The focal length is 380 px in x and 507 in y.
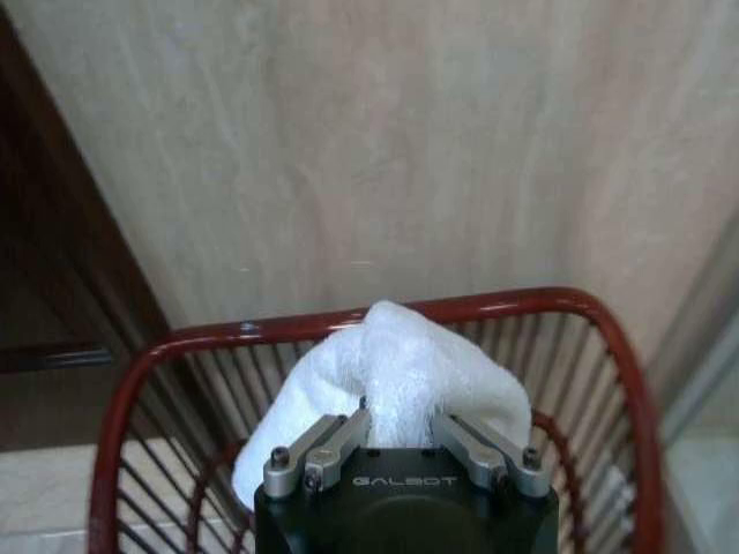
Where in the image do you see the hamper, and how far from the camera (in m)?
(150, 380), 0.331 m

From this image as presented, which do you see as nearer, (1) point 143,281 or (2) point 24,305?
(1) point 143,281

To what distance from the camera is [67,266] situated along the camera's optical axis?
280mm

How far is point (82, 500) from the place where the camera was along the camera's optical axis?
2.193 ft

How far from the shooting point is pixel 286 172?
0.26 m

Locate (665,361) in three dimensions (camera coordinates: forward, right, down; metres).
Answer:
(0.364, 0.287, 0.057)

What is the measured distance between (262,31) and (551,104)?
17.5 cm

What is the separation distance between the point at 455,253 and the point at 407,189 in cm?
6.0

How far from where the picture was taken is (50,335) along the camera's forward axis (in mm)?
521

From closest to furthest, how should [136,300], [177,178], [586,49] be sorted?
1. [586,49]
2. [177,178]
3. [136,300]

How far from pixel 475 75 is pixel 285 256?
0.553 ft

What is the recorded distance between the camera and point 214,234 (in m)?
0.29

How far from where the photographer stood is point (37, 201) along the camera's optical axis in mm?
246

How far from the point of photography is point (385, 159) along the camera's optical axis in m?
0.25

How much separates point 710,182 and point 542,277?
0.392 feet

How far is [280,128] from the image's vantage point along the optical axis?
23.9 centimetres

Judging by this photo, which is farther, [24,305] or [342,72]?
[24,305]

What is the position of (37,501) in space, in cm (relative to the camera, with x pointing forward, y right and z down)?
(67.4, -60.4, 29.5)
